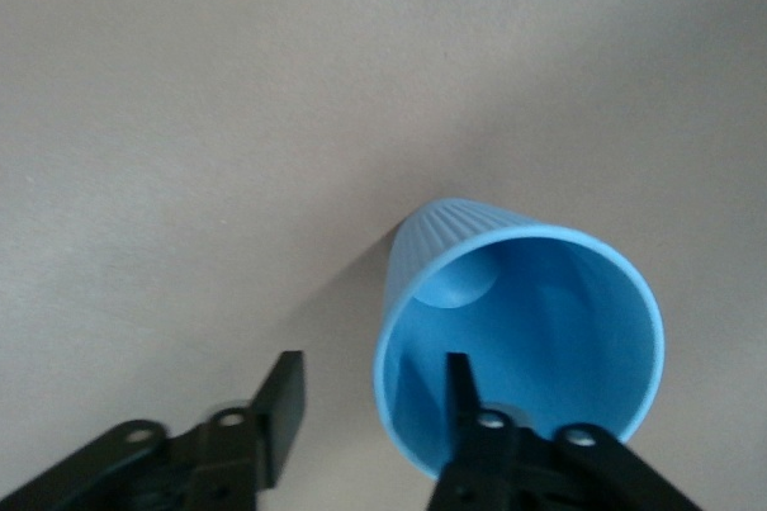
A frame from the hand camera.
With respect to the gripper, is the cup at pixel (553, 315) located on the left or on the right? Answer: right
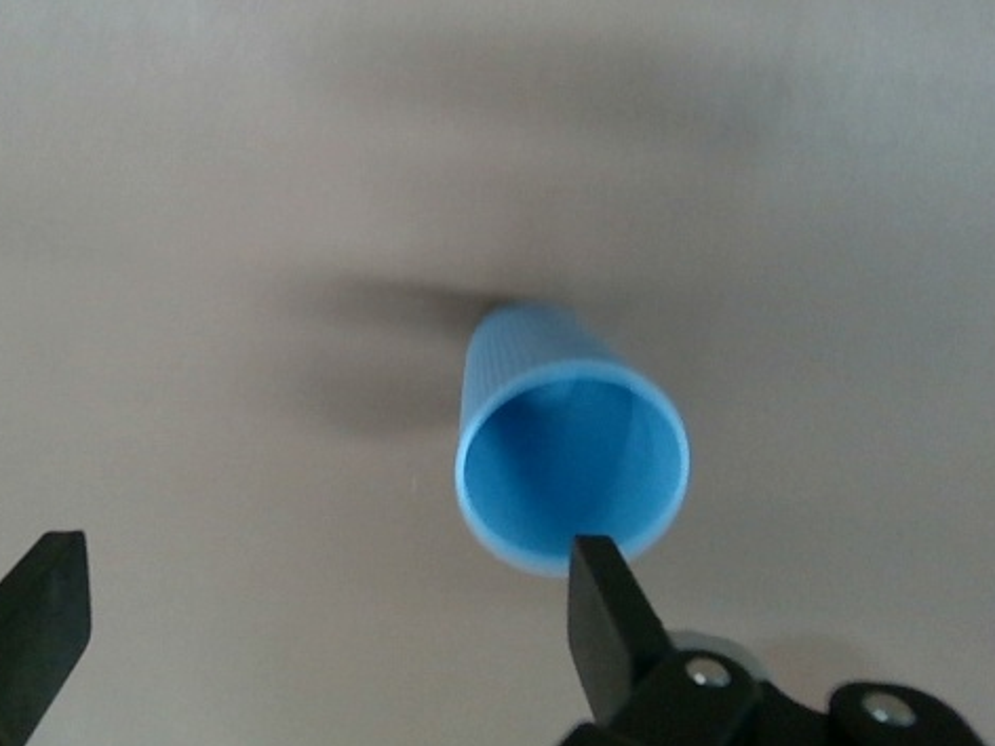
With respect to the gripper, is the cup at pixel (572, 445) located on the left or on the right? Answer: right
